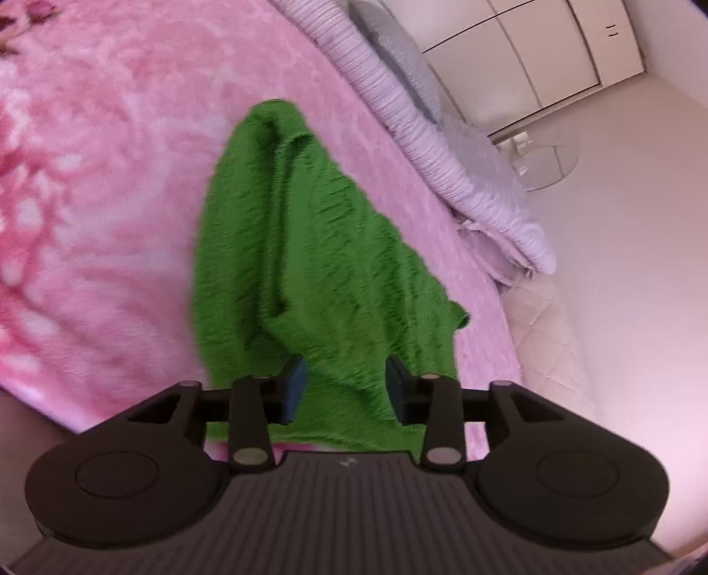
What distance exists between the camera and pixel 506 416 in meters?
0.074

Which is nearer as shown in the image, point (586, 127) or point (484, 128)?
point (586, 127)

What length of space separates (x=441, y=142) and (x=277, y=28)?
1.831ft

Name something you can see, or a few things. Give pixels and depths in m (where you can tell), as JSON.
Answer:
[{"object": "pink rose-patterned blanket", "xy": [111, 155], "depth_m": 0.152}, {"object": "grey pillow", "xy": [394, 58], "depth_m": 0.714}, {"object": "pale lilac ribbed duvet", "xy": [425, 133], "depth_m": 0.828}, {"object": "green knitted garment", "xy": [310, 248]}, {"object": "round glass table", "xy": [549, 164]}]

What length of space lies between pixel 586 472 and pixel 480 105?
258.7cm

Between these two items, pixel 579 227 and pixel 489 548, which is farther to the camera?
pixel 579 227

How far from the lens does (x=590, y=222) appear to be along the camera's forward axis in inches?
53.82

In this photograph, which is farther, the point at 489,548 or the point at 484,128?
the point at 484,128

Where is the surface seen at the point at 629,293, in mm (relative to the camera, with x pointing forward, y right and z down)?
(1092, 1275, 25)

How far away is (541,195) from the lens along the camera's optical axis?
163.4cm

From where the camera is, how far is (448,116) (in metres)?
1.342

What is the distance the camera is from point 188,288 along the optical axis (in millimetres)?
176

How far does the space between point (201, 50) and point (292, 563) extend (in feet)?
1.398

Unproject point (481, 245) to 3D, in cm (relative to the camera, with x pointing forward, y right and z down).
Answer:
(113.7, 48.8, -15.8)

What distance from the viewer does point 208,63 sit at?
0.918ft

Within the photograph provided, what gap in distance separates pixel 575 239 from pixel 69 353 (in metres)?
1.824

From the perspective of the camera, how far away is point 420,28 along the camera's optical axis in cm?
162.4

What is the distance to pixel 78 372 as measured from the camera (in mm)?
109
